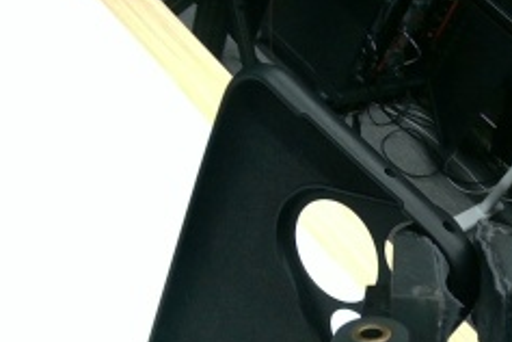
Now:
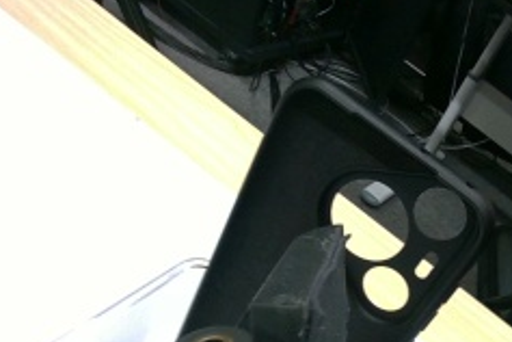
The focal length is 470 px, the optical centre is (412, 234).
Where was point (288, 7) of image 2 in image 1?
[378, 58]
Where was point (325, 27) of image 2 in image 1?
[408, 75]
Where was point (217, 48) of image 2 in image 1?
[311, 88]
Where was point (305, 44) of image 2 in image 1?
[388, 90]
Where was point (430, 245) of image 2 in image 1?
moved
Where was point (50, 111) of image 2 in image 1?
hidden
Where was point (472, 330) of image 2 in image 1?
out of view
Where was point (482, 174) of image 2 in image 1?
out of view
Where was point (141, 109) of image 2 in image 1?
hidden
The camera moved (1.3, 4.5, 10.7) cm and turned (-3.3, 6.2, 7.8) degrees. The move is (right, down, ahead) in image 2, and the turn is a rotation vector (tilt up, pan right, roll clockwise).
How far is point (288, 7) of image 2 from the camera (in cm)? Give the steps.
Same point in image 1: (378, 58)
Lens distortion: small
With the camera's turn undone = (378, 58) rotated by (3.3, -6.2, -7.8) degrees = (298, 33)
Shift in y = 33 - 7 = 26 px
Pixels from centre = 33 - 234 = -201 px
Depth = (focal length * move down - pixels from centre * move ahead) / shift = (470 * 4.5 - (-201) * 10.7) / 26 = (2115 - (-2150.7)) / 26 = 4265.7 / 26 = 164.1 cm
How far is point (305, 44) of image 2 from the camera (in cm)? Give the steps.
Same point in image 1: (388, 90)
Lens distortion: small
With the camera's turn undone = (388, 90) rotated by (3.3, -6.2, -7.8) degrees = (314, 66)
Shift in y = 66 - 44 = 22 px
Pixels from centre = 66 - 234 = -168 px
Depth = (focal length * move down - pixels from centre * move ahead) / shift = (470 * 4.5 - (-168) * 10.7) / 22 = (2115 - (-1797.6)) / 22 = 3912.6 / 22 = 177.8 cm
